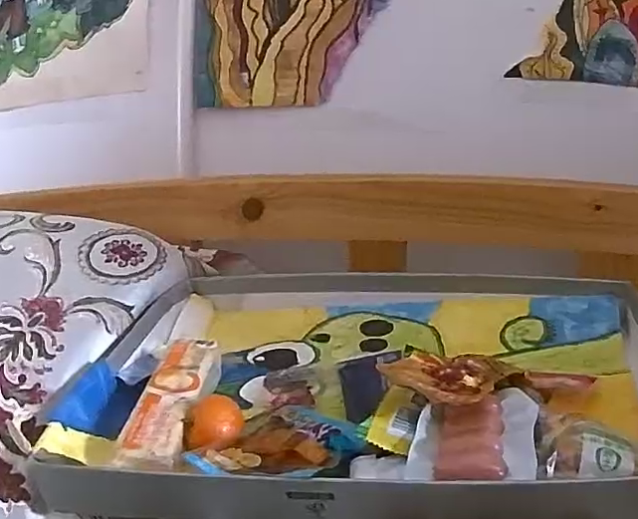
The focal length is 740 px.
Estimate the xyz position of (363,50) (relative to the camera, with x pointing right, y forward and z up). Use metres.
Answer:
(0.036, 0.668, 0.194)

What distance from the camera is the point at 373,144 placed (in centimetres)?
67.9

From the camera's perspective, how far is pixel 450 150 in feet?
2.165

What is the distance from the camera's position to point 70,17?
0.742 meters

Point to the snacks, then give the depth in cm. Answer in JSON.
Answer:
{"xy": [349, 431], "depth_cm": 38.9}

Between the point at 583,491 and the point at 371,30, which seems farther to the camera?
the point at 371,30

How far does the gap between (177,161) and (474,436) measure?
47.3 cm

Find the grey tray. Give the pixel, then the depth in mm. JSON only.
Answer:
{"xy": [509, 516], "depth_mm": 323}

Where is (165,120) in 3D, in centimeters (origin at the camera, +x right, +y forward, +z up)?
(-15.3, 72.8, 14.3)

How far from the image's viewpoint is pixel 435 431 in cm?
37.3

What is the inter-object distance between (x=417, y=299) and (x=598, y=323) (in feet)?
0.458

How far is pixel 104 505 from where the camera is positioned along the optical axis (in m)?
0.382

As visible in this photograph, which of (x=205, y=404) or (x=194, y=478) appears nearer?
(x=194, y=478)

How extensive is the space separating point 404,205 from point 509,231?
0.087 metres

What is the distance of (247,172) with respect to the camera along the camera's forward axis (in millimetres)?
714

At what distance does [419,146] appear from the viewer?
0.667 metres

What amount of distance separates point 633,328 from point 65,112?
1.962ft

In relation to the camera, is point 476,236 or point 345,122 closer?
point 476,236

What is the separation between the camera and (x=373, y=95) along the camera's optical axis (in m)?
0.672
